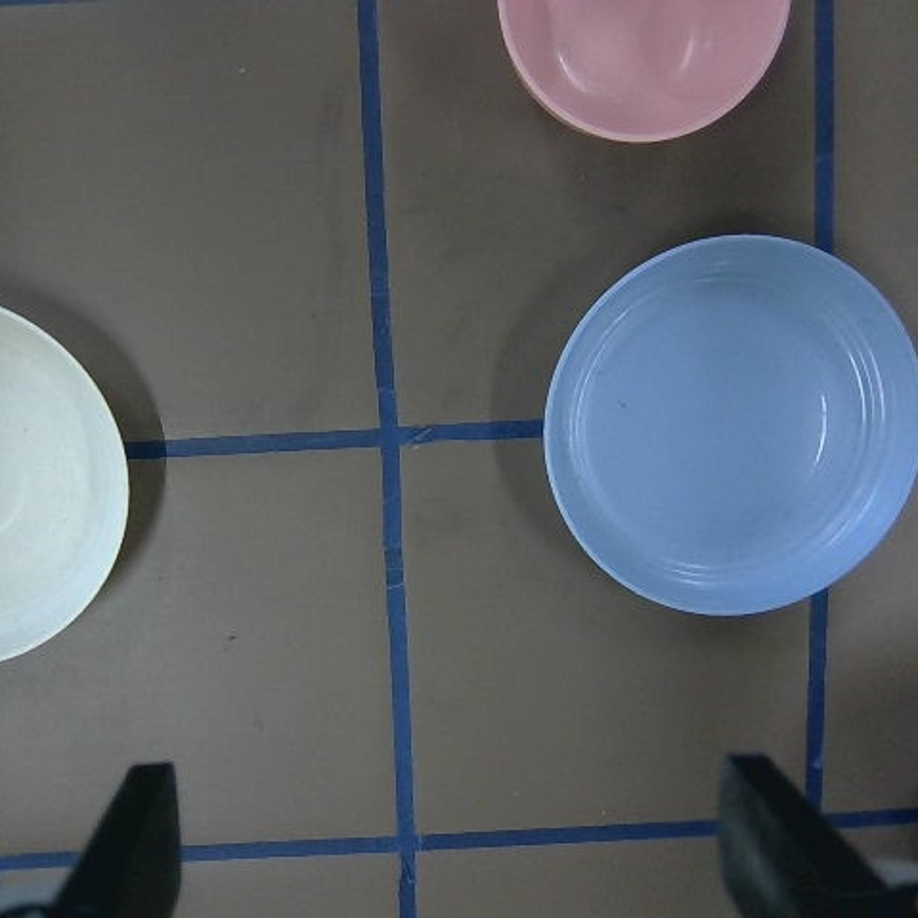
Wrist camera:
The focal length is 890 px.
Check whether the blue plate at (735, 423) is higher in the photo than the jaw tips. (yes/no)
Yes.
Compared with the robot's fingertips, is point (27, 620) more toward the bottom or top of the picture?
Top.
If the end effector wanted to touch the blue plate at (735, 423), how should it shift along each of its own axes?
18.1 centimetres to the right, 4.5 centimetres up, 33.4 centimetres forward.
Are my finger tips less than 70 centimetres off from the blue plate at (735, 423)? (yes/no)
Yes.
